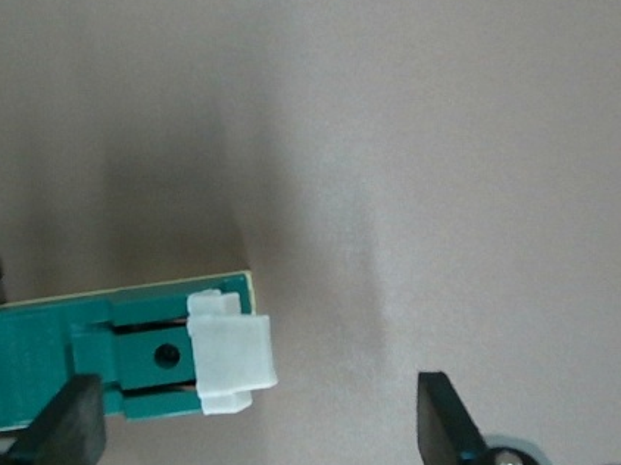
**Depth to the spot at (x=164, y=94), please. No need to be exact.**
24 cm

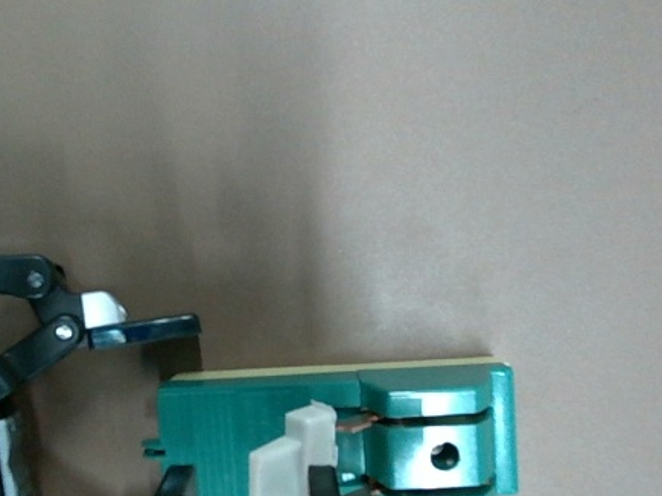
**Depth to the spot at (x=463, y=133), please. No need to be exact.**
23 cm

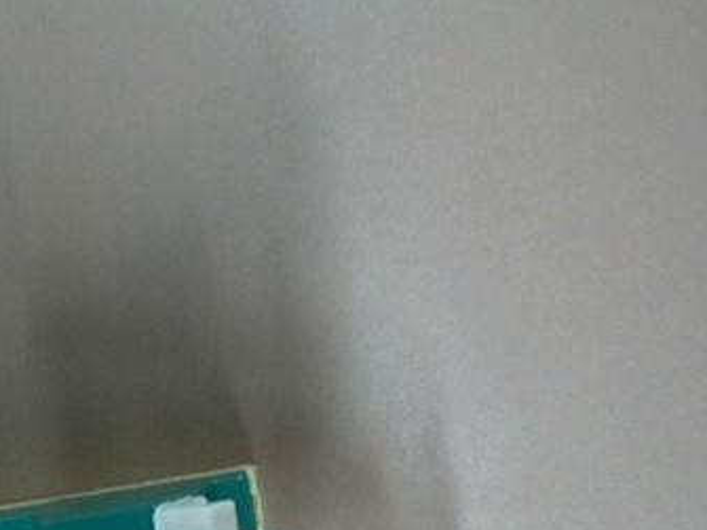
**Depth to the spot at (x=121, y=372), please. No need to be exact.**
23 cm

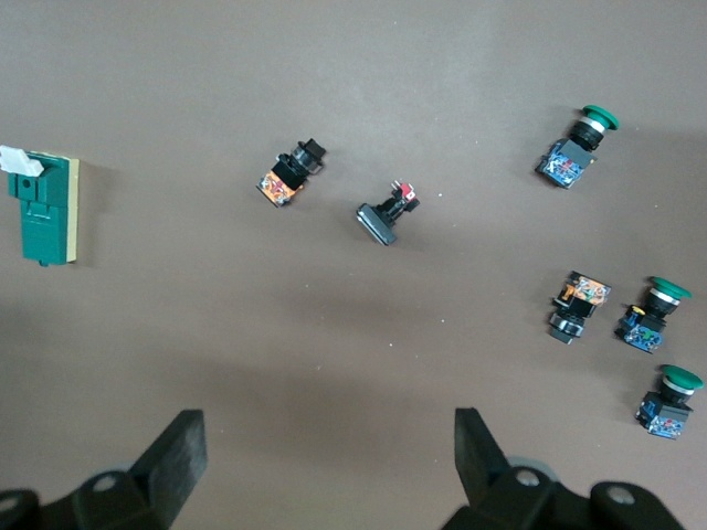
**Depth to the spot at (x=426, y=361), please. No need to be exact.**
52 cm

